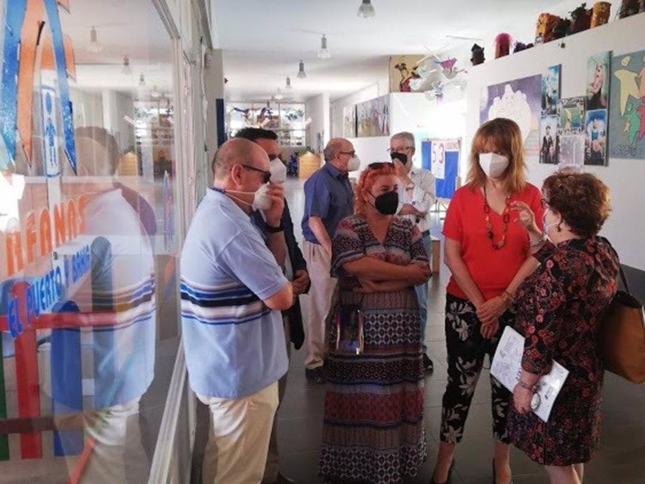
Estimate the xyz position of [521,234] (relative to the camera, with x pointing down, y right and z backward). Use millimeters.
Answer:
(-32, 788, -2480)

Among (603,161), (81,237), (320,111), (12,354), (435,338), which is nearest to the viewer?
(12,354)

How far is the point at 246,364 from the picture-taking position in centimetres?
212

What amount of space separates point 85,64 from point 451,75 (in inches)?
448

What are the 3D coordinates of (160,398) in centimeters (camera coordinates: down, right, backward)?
(53, -54, -216)

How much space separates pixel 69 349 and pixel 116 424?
0.47 metres

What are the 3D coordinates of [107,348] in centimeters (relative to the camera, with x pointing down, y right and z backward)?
(22, -45, -134)

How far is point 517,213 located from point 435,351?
253cm

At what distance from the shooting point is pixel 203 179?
7403mm

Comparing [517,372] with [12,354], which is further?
[517,372]

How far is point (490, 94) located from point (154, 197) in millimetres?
8520

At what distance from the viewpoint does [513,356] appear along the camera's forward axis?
2.20 meters

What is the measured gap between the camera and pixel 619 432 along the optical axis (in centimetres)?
339

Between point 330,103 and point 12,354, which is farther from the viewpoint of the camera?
point 330,103

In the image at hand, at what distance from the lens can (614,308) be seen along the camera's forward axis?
207 centimetres

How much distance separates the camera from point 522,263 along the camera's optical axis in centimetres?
251

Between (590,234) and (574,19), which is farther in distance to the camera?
(574,19)

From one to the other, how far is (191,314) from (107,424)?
823mm

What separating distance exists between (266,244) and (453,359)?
0.95 metres

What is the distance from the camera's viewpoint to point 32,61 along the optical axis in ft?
2.74

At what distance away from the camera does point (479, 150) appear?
257cm

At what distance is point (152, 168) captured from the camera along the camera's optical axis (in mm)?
2306

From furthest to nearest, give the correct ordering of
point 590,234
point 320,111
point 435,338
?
1. point 320,111
2. point 435,338
3. point 590,234
